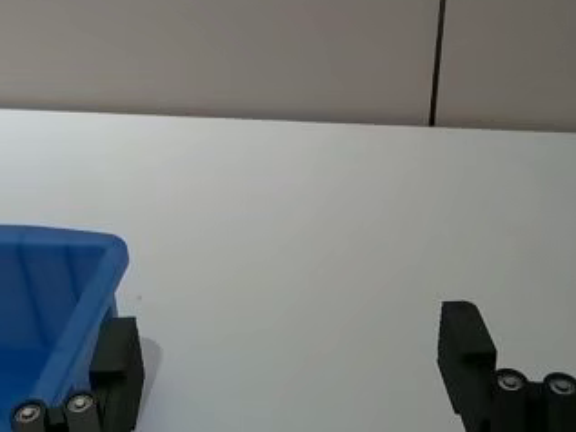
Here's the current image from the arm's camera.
the depth at the spot at 164,40, in cm? Answer: 55.0 cm
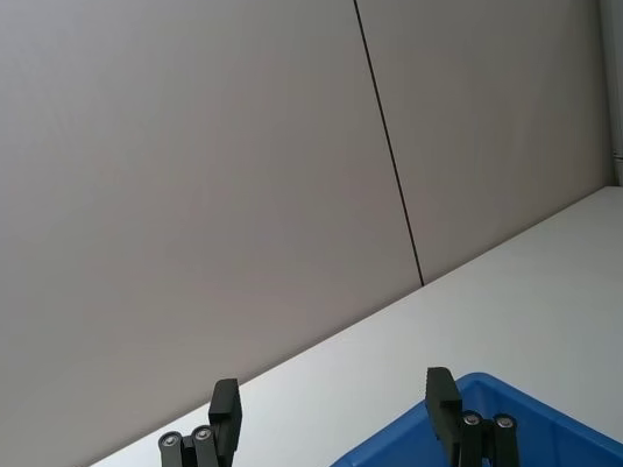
the depth at the spot at 97,110, in cm? Answer: 43.6 cm
